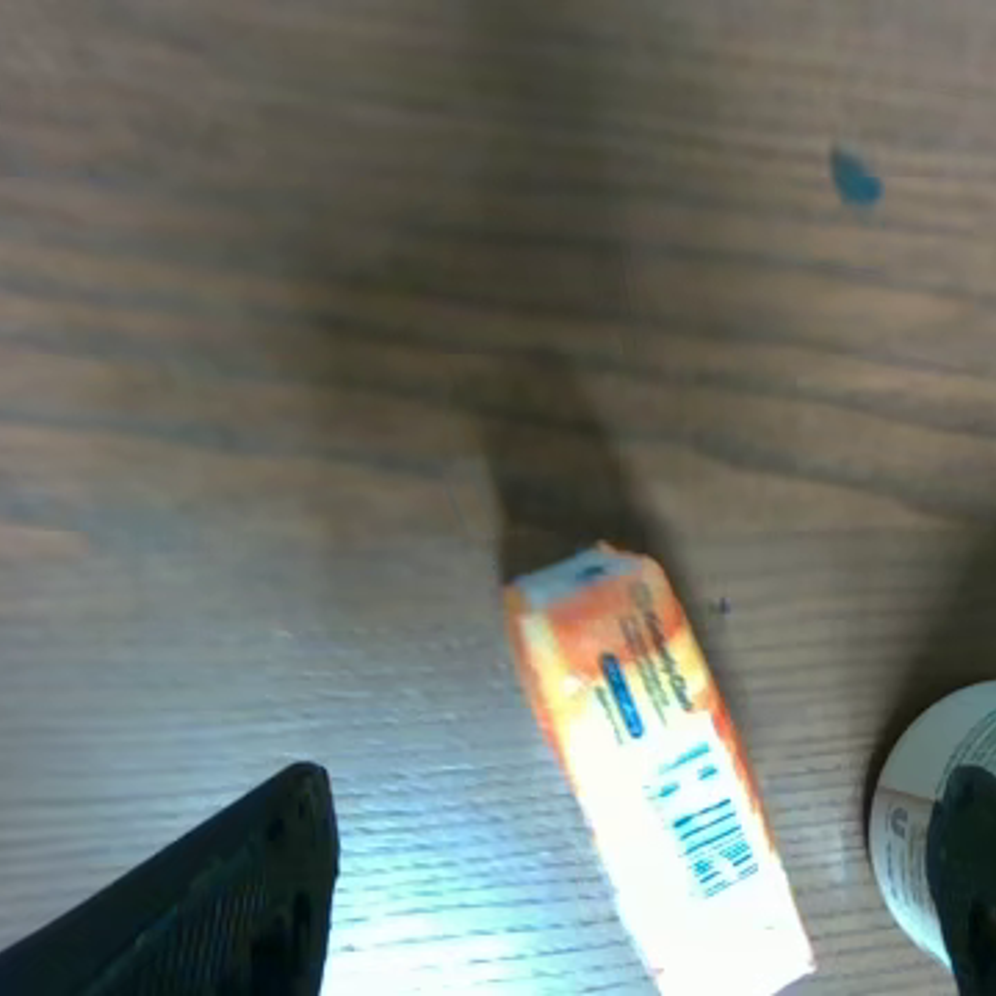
The left/right gap between the gripper fingers and the boxy orange packet near (615, 676) measures 0.001 meters to the left.
Measured along the approach axis, the fingertips are short of the boxy orange packet near (615, 676) by 0.041 meters.
